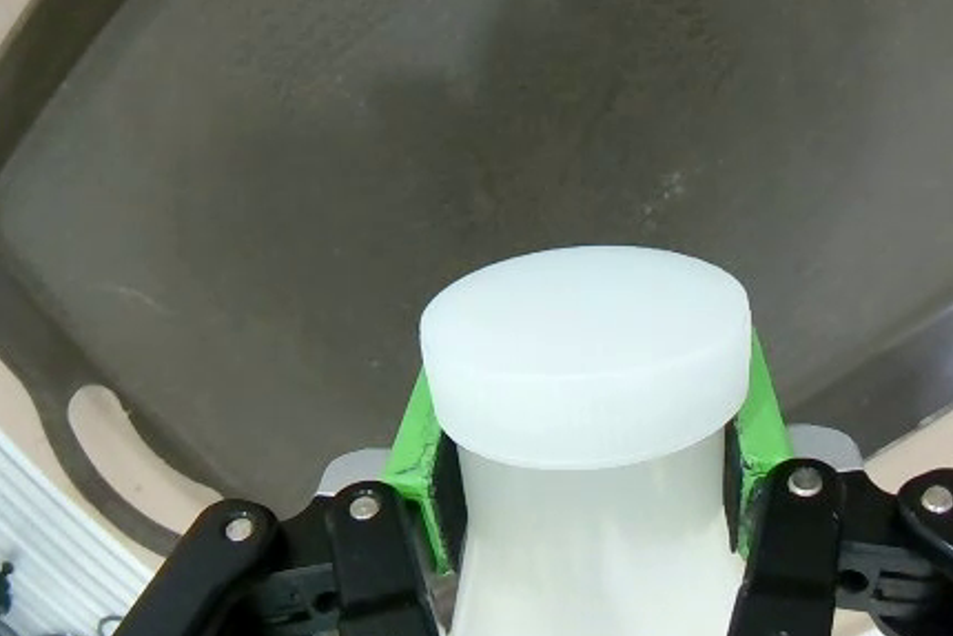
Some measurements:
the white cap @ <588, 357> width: 1.9 in.
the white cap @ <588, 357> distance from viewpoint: 4.3 in.
